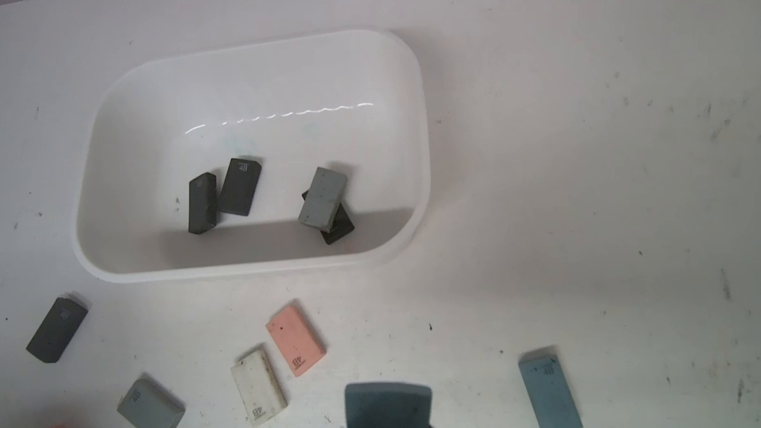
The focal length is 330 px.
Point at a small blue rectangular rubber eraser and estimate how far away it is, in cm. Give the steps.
Pixel: (545, 382)
Endpoints: (531, 401), (569, 388)
Apparent size = √((569 − 531)² + (401 − 388)²) = 40 px
True size ≈ 2.6 cm
Distance = focal length × true size / apparent size = 330 × 2.6 / 40 = 21.4 cm
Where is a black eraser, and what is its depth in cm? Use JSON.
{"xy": [53, 335], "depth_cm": 26.7}
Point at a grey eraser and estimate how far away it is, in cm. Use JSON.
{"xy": [150, 408], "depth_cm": 24.3}
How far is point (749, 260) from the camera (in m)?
0.23
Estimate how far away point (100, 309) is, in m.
0.28
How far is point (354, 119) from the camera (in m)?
0.29
